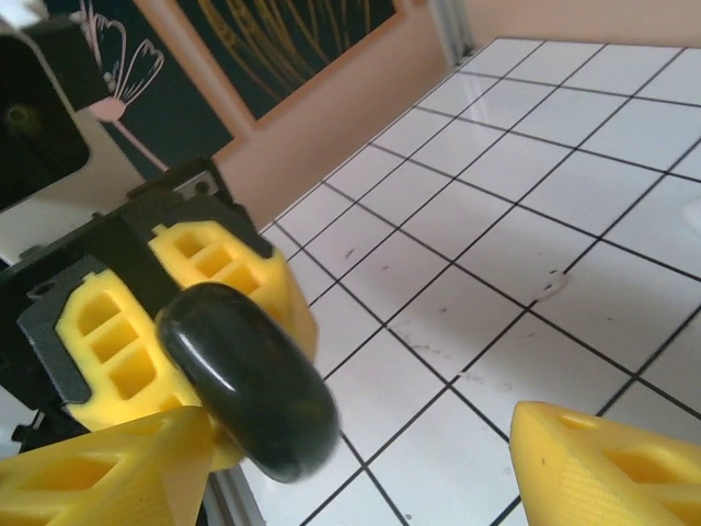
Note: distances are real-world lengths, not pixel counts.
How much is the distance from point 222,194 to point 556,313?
Somewhere around 31.7 centimeters.
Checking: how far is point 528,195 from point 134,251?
44.3 centimeters
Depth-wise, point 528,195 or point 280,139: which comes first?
Point 528,195 is closest.
